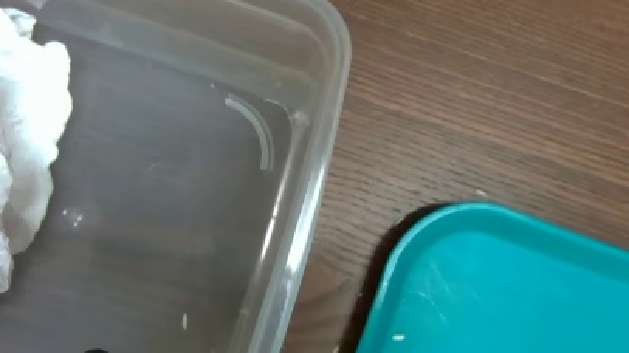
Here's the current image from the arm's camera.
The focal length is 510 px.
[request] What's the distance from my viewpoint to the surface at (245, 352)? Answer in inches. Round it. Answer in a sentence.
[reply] The distance between the lens and the surface at (245, 352) is 9 inches.
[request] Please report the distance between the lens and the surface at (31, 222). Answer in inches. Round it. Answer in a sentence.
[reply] The distance between the lens and the surface at (31, 222) is 9 inches.
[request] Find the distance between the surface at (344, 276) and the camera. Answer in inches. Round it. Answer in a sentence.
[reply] From the viewpoint of this photo, the surface at (344, 276) is 10 inches away.
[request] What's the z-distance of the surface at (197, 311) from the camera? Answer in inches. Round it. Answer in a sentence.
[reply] The surface at (197, 311) lies at roughly 9 inches from the camera.
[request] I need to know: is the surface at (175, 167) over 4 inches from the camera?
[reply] yes
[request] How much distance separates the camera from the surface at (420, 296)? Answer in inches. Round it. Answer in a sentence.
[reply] The distance from the camera to the surface at (420, 296) is 10 inches.
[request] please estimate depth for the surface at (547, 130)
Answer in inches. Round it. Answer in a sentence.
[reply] The surface at (547, 130) appears at a camera distance of 10 inches.
